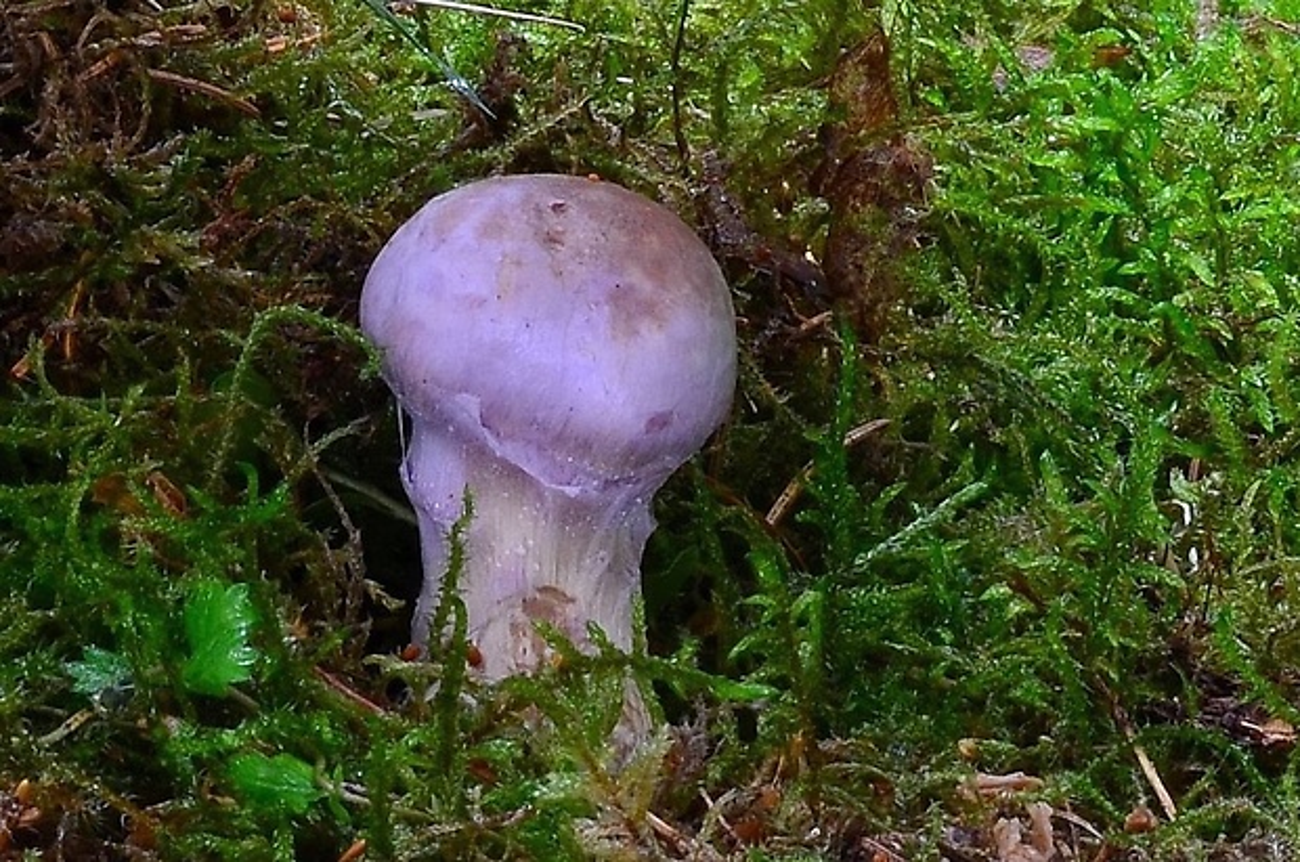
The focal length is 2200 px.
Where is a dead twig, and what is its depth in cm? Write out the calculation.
Position in the image: (204, 91)
Edges: (145, 70), (261, 112)
Span in the image = sqrt((261 - 145)**2 + (112 - 70)**2) = 123 px
Real span ~ 1.9 cm
Depth = focal length * real span / span in the image = 2200 * 1.9 / 123 = 34.0 cm
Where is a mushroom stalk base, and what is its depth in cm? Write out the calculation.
Position in the image: (527, 554)
Edges: (407, 458), (646, 716)
Span in the image = sqrt((646 - 407)**2 + (716 - 458)**2) = 352 px
Real span ~ 5.0 cm
Depth = focal length * real span / span in the image = 2200 * 5.0 / 352 = 31.2 cm
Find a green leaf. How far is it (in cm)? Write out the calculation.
Position in the image: (217, 636)
Edges: (214, 693), (221, 584)
Span in the image = sqrt((221 - 214)**2 + (693 - 584)**2) = 109 px
Real span ~ 1.4 cm
Depth = focal length * real span / span in the image = 2200 * 1.4 / 109 = 28.3 cm
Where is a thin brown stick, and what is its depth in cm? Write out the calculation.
Position in the image: (808, 472)
Edges: (764, 519), (887, 420)
Span in the image = sqrt((887 - 764)**2 + (519 - 420)**2) = 158 px
Real span ~ 2.5 cm
Depth = focal length * real span / span in the image = 2200 * 2.5 / 158 = 34.8 cm
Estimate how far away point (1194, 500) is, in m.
0.349
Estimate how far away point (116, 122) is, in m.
0.330
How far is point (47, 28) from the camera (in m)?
0.328
